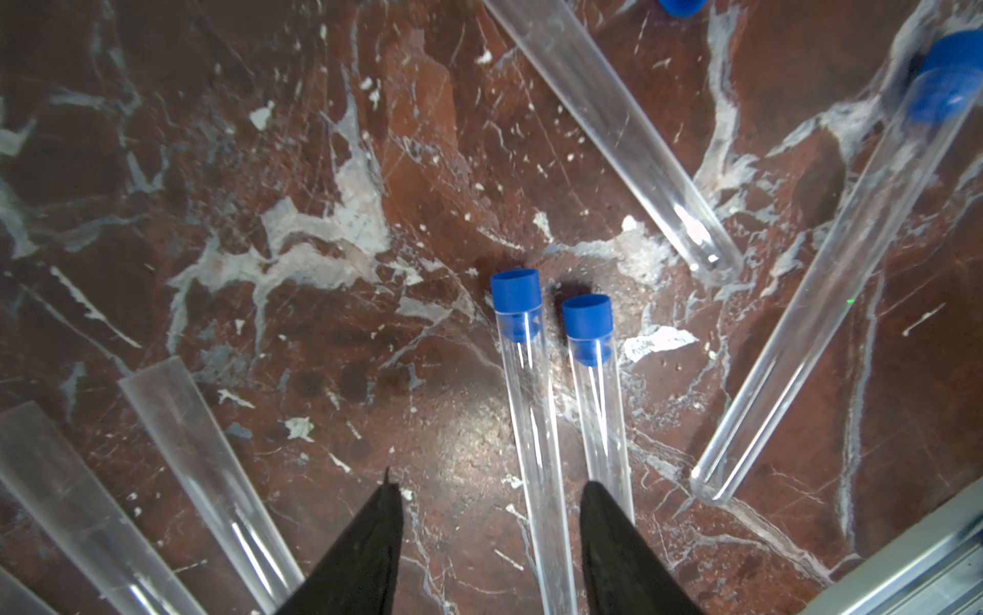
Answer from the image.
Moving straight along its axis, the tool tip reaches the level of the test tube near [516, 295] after 32 millimetres.
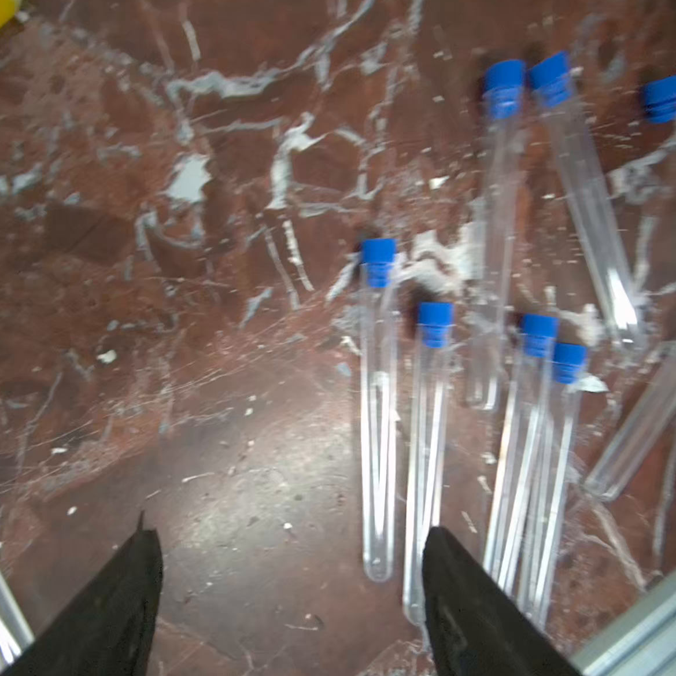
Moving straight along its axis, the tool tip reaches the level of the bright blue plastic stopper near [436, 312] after 105 millimetres.
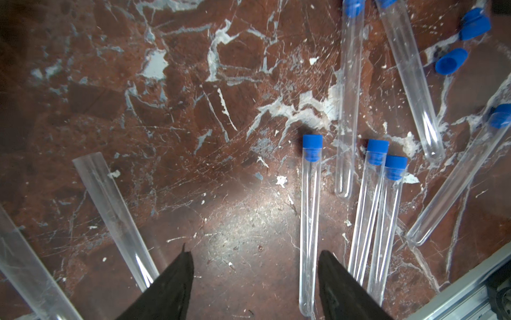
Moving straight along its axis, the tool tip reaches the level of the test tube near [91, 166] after 49 millimetres.
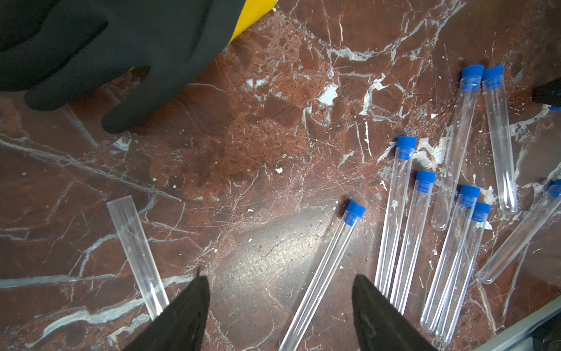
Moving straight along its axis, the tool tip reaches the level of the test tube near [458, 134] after 142 millimetres.
